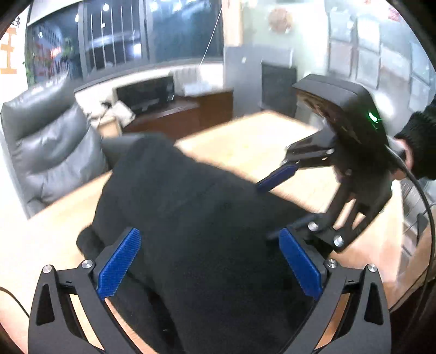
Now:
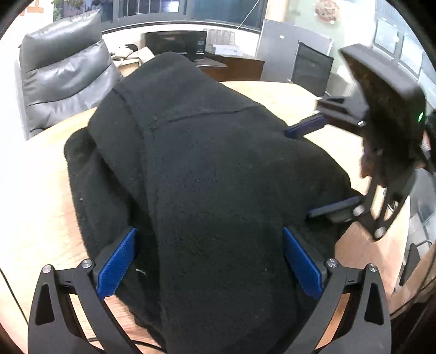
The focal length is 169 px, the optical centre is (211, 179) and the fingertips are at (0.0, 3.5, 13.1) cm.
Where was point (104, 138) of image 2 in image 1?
[109, 237]
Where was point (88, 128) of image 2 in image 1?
[93, 227]
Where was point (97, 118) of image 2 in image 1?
[99, 218]
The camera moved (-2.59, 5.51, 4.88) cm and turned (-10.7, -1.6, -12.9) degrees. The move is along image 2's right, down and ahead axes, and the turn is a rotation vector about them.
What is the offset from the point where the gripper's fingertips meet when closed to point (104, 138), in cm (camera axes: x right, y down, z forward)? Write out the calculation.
Same point in image 1: (109, 237)
Lens distortion: too large to triangulate
Depth by eye ≈ 12.5 cm
Right of the camera ≈ -9.4 cm
Down from the camera ≈ -3.6 cm
From the fingertips = (right, down, depth) - fingertips = (-9.4, -3.6, 12.5) - (0.0, 3.5, 13.1) = (-9.4, -7.1, -0.6) cm
Between the fingers? no
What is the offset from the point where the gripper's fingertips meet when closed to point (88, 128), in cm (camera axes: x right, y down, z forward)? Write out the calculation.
Same point in image 1: (93, 227)
Lens distortion: too large to triangulate
Depth by eye ≈ 13.7 cm
Right of the camera ≈ -12.9 cm
Down from the camera ≈ -5.4 cm
From the fingertips = (right, down, depth) - fingertips = (-12.9, -5.4, 13.7) - (0.0, 3.5, 13.1) = (-12.9, -8.9, 0.6) cm
Between the fingers? no
